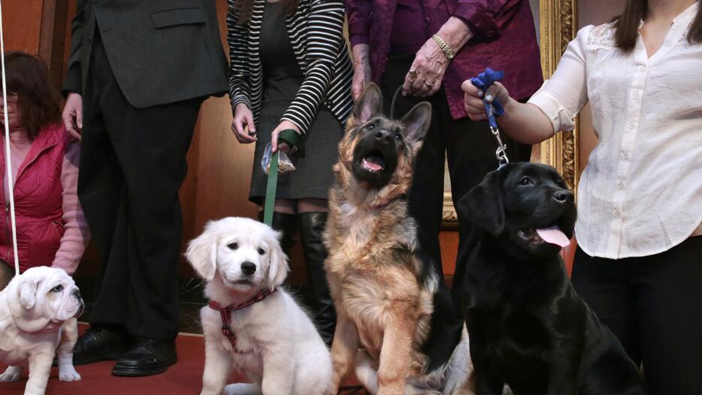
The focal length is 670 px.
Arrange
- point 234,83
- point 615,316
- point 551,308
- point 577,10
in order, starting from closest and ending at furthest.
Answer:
point 551,308 < point 615,316 < point 234,83 < point 577,10

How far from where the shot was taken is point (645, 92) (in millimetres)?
2052

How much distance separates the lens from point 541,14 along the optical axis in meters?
5.73

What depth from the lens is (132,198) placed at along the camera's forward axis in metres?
2.77

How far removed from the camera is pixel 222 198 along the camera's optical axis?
672cm

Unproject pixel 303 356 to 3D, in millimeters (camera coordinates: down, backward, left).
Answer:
(523, -2195, 156)

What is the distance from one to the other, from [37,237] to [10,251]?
139mm

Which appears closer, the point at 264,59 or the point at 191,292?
the point at 264,59

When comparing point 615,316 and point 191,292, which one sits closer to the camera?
point 615,316

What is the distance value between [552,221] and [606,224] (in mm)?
441

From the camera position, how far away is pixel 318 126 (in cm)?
288

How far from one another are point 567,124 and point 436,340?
0.86 meters

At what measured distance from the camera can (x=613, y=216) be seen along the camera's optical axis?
2.05 m

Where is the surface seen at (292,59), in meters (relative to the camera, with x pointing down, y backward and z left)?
(-0.60, -2.93, 0.25)

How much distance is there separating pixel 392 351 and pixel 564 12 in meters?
4.36

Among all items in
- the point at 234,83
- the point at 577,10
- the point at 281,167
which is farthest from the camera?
the point at 577,10

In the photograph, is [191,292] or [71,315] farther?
[191,292]

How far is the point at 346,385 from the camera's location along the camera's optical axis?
108 inches

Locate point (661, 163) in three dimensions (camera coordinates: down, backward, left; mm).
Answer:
(-99, -1991, -900)

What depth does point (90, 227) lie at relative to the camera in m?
3.05

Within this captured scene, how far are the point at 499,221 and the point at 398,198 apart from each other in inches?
25.6

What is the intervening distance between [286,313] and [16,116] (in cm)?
204

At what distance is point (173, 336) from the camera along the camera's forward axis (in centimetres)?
286
